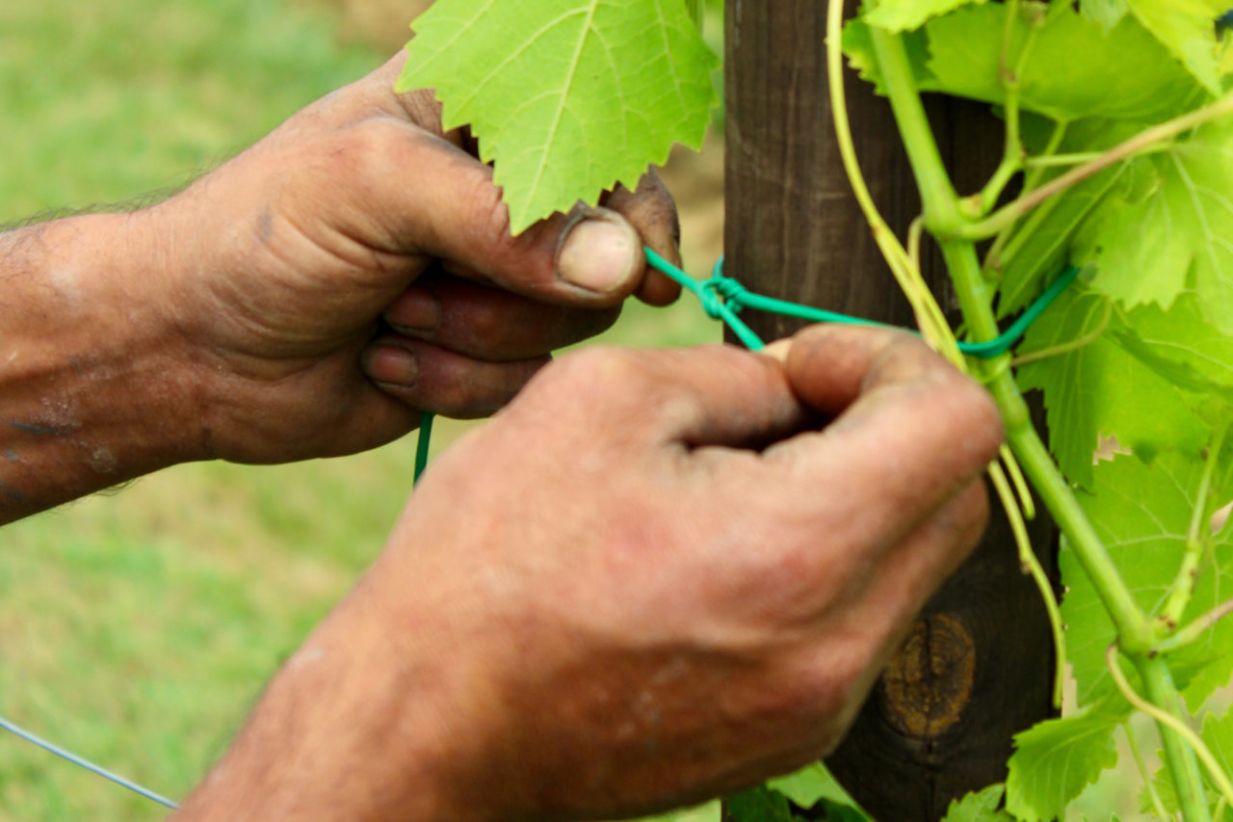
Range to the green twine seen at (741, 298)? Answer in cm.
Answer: 54.0 centimetres
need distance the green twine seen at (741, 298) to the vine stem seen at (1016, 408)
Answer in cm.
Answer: 8.5 centimetres
